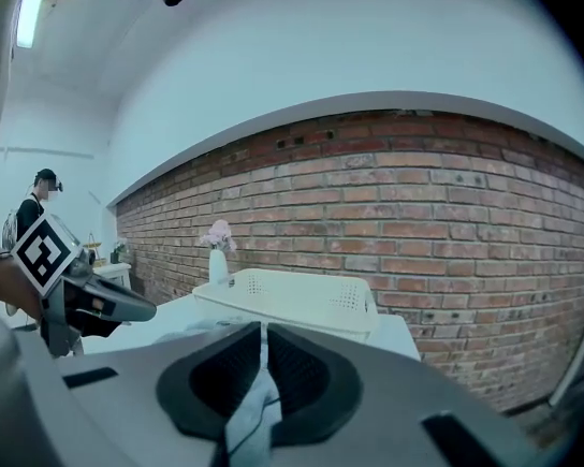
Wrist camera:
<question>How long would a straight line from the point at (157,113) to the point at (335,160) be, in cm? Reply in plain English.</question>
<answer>Somewhere around 119.0 centimetres.</answer>
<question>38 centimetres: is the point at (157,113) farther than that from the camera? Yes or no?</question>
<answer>Yes</answer>
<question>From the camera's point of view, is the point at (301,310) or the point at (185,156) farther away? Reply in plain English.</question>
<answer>It would be the point at (185,156).</answer>
